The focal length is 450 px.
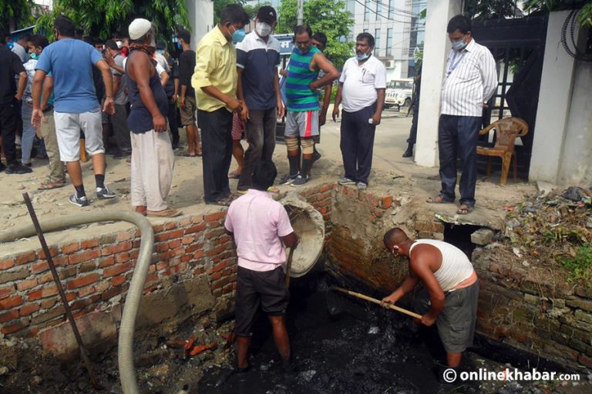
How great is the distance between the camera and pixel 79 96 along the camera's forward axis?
4.62 metres

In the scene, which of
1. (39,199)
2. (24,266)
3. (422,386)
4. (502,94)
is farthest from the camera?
(502,94)

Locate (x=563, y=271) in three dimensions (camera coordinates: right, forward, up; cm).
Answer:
(241, 407, -67)

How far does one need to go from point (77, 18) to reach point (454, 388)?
773 centimetres

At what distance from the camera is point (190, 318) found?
15.2 ft

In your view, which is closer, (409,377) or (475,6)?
(409,377)

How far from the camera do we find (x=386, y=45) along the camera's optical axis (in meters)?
45.0

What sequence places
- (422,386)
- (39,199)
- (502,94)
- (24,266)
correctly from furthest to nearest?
(502,94), (39,199), (422,386), (24,266)

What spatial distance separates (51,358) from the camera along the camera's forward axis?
3.60 metres

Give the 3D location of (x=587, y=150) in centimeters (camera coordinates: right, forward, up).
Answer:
(348, 538, 56)

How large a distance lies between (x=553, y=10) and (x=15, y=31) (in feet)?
34.2

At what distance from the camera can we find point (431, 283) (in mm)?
3725

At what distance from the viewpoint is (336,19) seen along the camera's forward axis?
29281 mm

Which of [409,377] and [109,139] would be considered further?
[109,139]

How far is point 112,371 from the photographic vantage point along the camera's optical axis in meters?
3.98

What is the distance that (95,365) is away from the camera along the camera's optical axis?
155 inches

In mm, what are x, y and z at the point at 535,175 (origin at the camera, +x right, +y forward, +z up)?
(3078, 5805, 282)

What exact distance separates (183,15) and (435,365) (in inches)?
273

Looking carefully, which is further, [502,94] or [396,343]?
[502,94]

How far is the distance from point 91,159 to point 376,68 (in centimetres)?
443

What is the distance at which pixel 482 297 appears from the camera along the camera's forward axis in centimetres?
449

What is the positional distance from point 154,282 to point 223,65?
2.18 meters

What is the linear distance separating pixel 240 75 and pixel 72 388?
3368 mm
